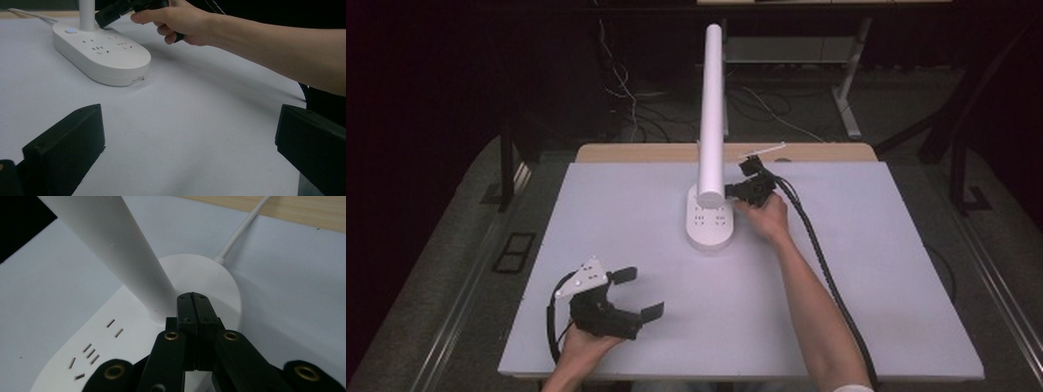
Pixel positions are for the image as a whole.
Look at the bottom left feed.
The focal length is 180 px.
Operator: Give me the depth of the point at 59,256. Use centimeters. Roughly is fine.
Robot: 28 cm
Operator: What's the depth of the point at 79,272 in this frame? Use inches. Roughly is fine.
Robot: 9 in
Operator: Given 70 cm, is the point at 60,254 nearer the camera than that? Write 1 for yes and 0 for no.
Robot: 1
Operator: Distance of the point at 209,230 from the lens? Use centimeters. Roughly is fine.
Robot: 20 cm
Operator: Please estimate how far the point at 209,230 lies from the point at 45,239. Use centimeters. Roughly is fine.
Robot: 31 cm
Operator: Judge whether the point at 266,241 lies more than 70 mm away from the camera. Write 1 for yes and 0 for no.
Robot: 1
